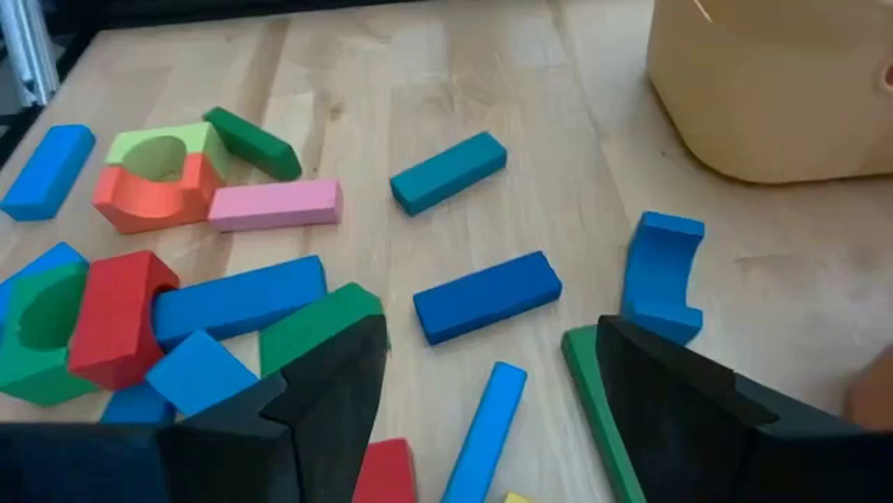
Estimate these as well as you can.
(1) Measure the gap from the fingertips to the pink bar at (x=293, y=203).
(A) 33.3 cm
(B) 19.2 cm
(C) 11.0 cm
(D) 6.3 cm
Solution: B
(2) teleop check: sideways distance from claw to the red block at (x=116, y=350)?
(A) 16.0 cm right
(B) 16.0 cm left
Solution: B
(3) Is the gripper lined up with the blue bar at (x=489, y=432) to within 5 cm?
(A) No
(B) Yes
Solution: A
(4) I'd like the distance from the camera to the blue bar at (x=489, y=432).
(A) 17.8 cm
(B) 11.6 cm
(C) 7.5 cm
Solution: A
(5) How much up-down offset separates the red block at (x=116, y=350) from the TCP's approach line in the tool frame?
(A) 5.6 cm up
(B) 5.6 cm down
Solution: B
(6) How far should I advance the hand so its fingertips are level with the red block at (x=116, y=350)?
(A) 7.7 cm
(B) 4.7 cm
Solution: A
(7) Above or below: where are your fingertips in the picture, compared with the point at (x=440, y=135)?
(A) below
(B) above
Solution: A
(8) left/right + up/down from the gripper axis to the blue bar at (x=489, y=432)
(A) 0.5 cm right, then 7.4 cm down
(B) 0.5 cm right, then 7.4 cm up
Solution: A
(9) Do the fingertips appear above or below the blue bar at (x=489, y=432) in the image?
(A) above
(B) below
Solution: A
